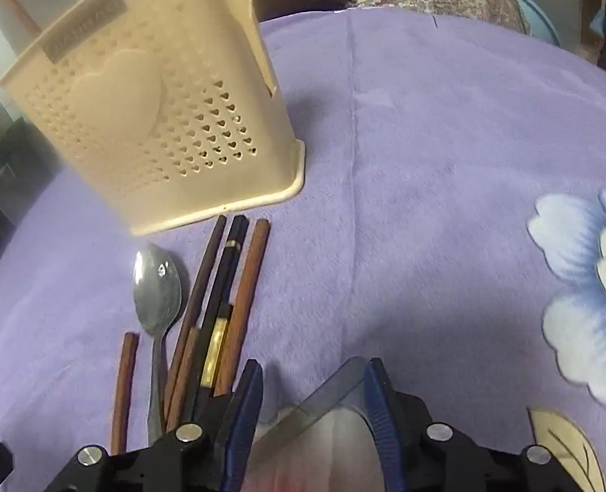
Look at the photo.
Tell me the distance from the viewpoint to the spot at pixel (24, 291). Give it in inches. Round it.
10
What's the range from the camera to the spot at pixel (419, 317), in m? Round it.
0.13
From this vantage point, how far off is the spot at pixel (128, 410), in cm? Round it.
14
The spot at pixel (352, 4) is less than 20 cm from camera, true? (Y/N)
N
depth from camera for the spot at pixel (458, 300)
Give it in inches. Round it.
5
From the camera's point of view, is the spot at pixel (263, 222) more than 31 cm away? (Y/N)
N
